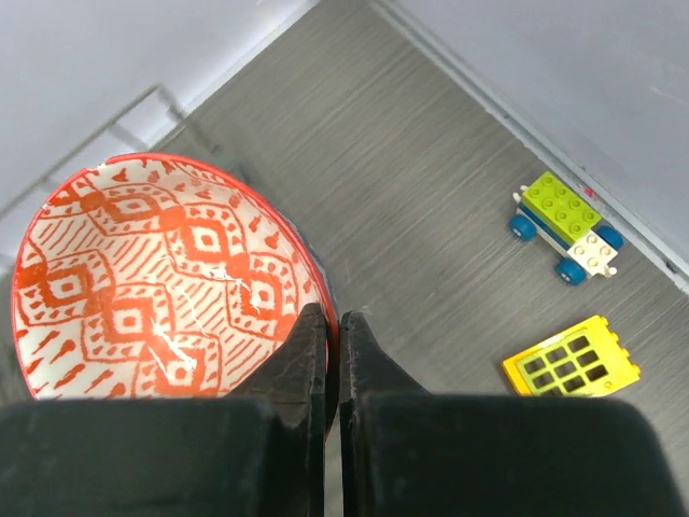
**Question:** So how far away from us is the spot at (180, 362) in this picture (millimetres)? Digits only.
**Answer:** 167

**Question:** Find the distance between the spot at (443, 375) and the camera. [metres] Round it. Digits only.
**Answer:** 0.47

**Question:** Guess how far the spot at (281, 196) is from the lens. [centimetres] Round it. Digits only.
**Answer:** 57

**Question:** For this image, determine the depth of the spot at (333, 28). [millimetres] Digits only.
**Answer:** 608

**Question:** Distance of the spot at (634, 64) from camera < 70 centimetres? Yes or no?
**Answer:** Yes.

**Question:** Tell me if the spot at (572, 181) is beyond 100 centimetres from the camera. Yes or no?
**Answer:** No.

